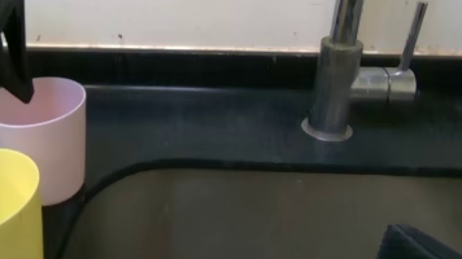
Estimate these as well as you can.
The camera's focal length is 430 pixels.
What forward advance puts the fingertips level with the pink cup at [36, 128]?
Around 18.5 centimeters forward.
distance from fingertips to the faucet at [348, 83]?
Approximately 37.6 centimeters.
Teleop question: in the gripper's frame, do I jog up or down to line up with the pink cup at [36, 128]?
Go down.
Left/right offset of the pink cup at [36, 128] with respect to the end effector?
It comes to 10.1 centimeters left.
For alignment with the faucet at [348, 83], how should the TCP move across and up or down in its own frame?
Go 17.1 centimeters right and 12.1 centimeters down.
